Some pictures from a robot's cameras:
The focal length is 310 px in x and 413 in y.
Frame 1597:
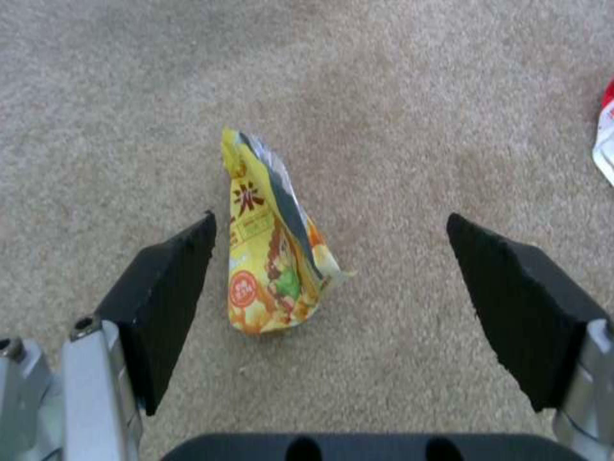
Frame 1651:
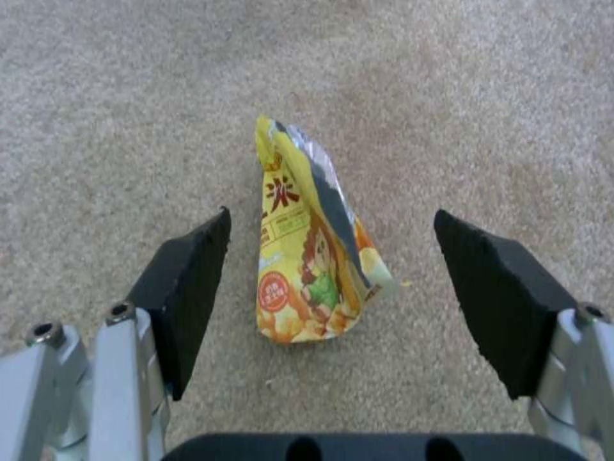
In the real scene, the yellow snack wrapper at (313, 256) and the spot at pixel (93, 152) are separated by 154 millimetres, point to point.
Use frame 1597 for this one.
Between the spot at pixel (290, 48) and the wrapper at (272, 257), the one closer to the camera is the wrapper at (272, 257).
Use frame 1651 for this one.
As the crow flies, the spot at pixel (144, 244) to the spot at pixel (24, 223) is 70 millimetres.
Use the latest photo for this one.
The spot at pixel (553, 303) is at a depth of 80 millimetres.
